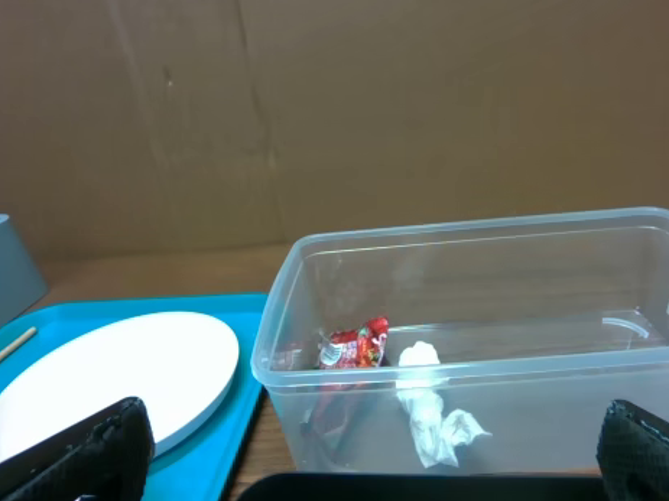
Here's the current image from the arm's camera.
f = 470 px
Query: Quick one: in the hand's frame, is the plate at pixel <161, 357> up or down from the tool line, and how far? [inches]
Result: In the tool frame, the vertical correction needed to align with the plate at pixel <161, 357> is 7.6 in down.
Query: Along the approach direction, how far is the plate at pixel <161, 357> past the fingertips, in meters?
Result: 0.273 m from the fingertips.
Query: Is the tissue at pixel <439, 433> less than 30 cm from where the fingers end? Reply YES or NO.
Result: YES
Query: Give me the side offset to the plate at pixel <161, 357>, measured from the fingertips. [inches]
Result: That's 7.7 in left.
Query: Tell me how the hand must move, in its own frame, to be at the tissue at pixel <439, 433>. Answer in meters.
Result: Go 0.039 m right, 0.143 m down and 0.138 m forward.
